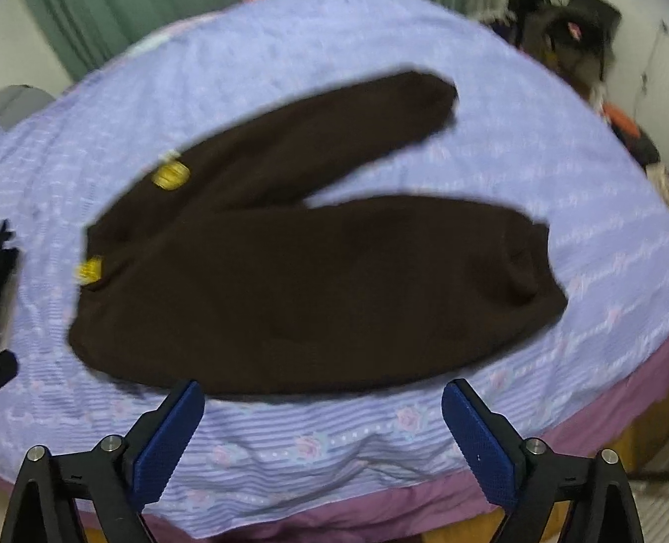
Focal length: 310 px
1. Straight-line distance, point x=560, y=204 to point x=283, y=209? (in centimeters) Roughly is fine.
32 cm
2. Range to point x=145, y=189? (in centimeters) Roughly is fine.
33 cm
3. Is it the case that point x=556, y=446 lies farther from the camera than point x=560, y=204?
no
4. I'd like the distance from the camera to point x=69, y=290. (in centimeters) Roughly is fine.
32 cm
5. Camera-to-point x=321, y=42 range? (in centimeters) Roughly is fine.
54 cm
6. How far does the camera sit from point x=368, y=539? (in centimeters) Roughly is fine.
29 cm
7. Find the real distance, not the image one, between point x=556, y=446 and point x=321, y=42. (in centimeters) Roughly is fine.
80 cm
